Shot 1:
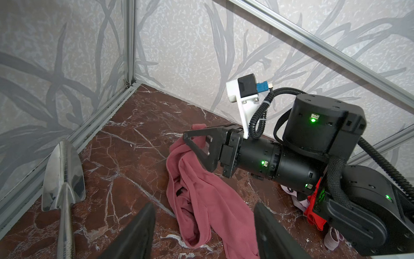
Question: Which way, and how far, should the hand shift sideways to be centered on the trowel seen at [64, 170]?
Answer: Left 31.3 cm

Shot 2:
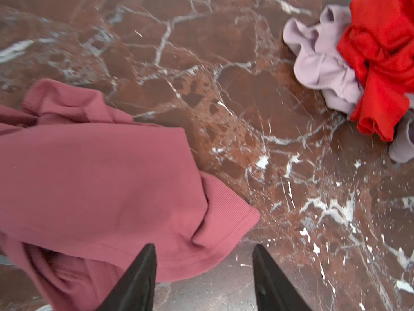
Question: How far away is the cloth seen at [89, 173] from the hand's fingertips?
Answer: 13.9 cm

